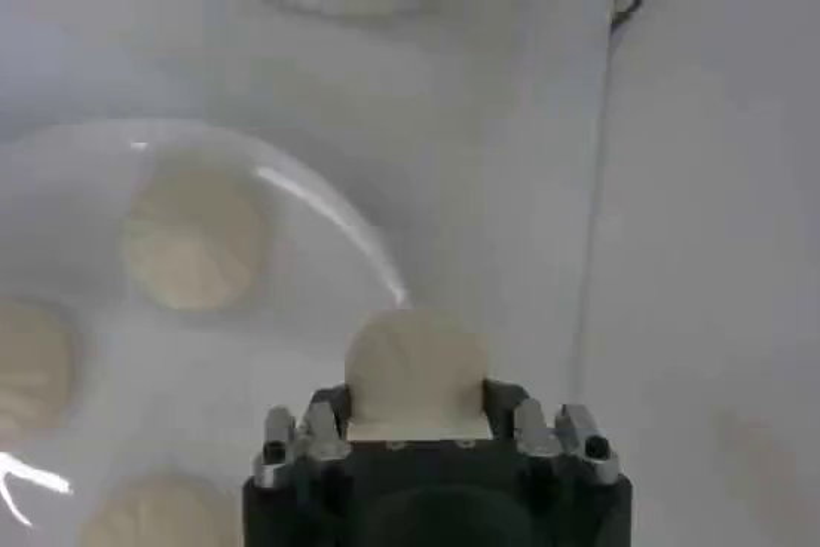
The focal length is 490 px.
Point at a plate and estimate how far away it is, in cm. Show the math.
Pixel: (186, 375)
Endpoints: (101, 122), (226, 486)
Apparent size = sqrt((226 - 101)**2 + (486 - 122)**2) = 385 px
Physical size ~ 22.4 cm
Distance = focal length * physical size / apparent size = 490 * 22.4 / 385 = 28.5 cm
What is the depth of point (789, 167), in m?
0.276
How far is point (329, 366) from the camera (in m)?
0.316
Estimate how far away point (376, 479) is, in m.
0.120
